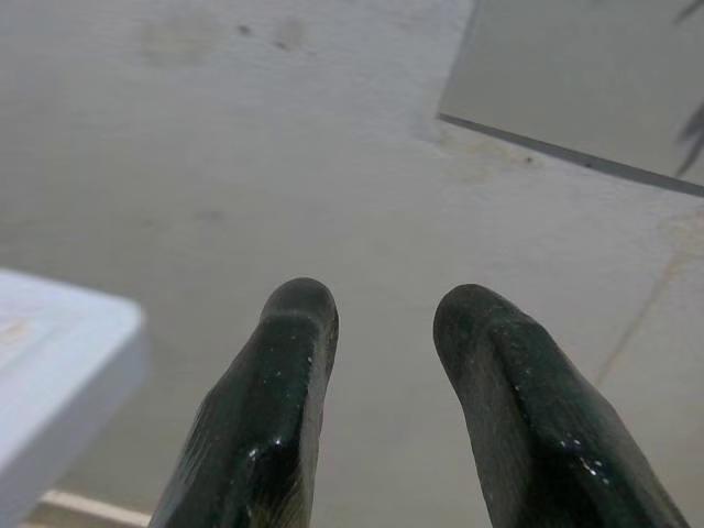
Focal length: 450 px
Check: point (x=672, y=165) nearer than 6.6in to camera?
nope
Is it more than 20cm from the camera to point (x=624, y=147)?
yep
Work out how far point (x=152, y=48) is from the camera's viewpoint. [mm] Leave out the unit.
400
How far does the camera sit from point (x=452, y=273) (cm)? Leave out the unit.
47.1
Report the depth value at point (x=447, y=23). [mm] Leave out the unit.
367
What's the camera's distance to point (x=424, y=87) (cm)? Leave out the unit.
39.2
